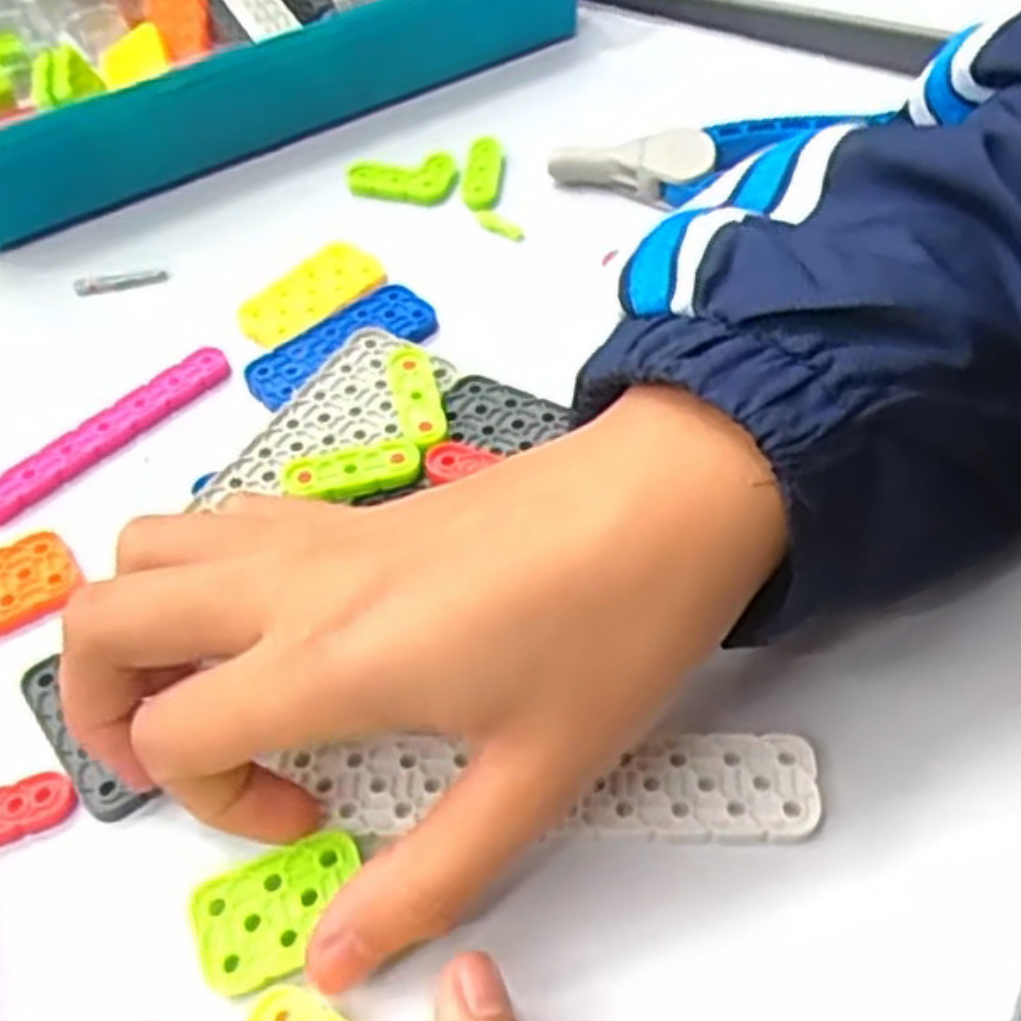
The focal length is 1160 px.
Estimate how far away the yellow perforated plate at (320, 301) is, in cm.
38.2
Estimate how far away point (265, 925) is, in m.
0.245
